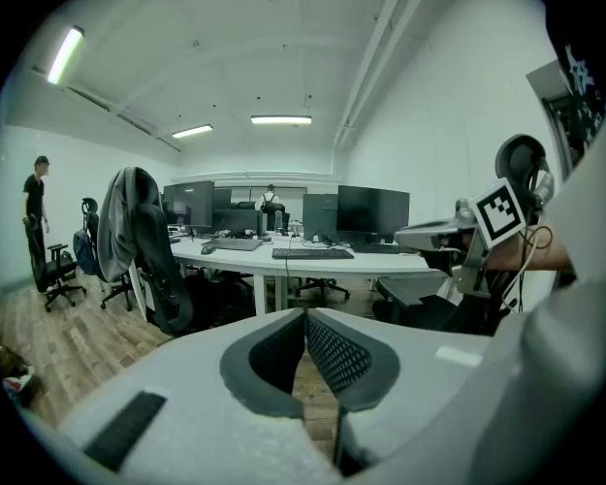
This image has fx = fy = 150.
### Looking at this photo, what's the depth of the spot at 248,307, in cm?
Around 156.3 centimetres

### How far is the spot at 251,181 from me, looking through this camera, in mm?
Around 3805 millimetres

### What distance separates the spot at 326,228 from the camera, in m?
Around 1.195 metres

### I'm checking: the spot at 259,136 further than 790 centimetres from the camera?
No

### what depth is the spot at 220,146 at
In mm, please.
Around 3363 millimetres

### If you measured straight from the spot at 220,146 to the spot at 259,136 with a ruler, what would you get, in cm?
Around 118.2 centimetres

